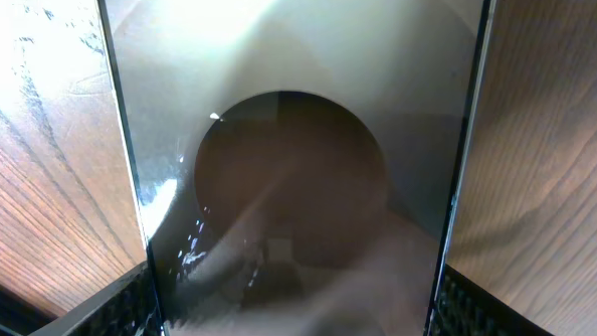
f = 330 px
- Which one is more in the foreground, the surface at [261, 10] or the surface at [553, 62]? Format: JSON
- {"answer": "surface at [261, 10]"}
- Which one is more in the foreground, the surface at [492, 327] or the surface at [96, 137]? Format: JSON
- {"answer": "surface at [492, 327]"}
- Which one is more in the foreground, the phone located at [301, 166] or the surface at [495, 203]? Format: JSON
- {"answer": "phone located at [301, 166]"}
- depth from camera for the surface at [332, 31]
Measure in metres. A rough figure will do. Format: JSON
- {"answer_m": 0.07}
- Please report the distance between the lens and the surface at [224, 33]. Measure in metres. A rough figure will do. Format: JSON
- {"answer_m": 0.07}
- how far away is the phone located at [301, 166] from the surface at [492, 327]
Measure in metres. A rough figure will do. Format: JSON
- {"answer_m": 0.05}
